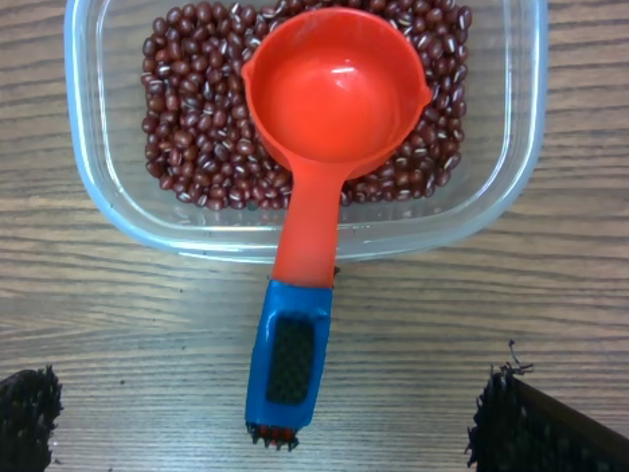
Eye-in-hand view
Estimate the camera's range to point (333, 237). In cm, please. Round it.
14
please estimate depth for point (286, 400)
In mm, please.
133
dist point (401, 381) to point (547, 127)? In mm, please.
145
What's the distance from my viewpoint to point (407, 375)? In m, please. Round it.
0.23
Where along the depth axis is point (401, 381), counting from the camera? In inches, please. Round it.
9
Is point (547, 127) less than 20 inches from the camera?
yes
